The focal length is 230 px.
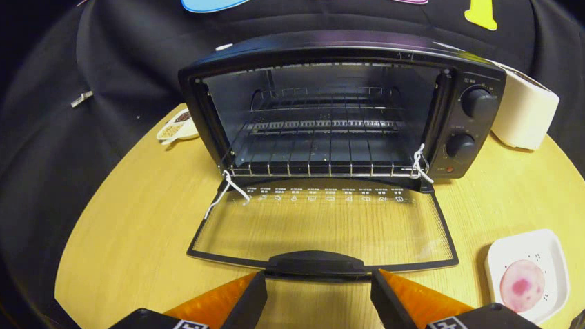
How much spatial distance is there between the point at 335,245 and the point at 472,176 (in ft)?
0.793

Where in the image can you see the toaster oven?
[343,110]

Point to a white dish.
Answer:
(553, 251)

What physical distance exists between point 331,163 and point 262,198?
106 mm

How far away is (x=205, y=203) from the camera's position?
29.5 cm

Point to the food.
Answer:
(521, 285)

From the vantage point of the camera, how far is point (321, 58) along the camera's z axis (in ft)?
0.553

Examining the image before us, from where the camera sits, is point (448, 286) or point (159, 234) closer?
point (448, 286)

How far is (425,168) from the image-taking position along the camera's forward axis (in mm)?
223

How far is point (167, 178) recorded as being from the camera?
1.161 ft

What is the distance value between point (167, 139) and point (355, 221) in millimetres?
424

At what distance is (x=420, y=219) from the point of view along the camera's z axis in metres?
0.223

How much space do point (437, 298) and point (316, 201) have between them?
0.642 feet

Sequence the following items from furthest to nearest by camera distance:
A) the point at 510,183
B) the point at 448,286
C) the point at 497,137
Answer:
1. the point at 497,137
2. the point at 510,183
3. the point at 448,286

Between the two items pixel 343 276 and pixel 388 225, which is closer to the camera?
pixel 343 276

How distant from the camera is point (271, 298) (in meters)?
0.185

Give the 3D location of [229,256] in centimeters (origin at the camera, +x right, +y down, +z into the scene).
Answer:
(-7.4, 11.5, 22.8)

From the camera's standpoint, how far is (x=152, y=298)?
0.190m

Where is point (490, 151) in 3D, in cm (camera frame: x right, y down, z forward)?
(35.4, -3.9, 29.4)

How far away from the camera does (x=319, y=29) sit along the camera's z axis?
1.825 ft
